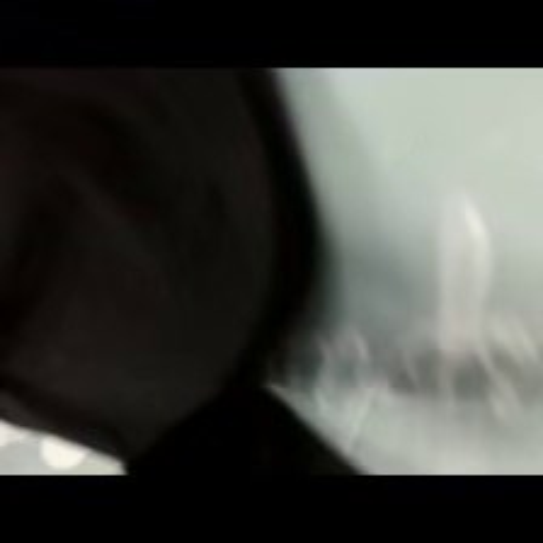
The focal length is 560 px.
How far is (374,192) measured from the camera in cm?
12.2

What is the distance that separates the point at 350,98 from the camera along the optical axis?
0.115 meters

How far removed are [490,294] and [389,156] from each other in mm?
39

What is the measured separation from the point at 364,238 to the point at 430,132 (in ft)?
0.092

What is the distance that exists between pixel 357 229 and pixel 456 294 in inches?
1.09

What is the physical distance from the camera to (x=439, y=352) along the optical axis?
5.40 inches

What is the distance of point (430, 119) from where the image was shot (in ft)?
0.357

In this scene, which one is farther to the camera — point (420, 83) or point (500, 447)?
point (500, 447)

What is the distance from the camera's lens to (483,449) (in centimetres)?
15.2

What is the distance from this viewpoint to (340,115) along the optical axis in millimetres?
119

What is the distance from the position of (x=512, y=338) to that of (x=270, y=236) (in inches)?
2.44

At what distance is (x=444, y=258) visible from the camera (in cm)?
12.6

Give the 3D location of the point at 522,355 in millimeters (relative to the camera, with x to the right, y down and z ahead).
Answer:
(66, 12, 129)

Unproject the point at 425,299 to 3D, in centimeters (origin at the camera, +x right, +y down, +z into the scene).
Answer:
(4.4, -0.1, 13.0)

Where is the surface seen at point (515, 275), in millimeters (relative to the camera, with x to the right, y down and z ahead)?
(60, -6, 119)

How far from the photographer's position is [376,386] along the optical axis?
0.502 ft

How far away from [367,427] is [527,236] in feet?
0.246

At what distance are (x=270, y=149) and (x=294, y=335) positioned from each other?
5.5cm

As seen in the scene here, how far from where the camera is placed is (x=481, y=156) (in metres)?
0.109

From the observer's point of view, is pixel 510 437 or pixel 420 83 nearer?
pixel 420 83
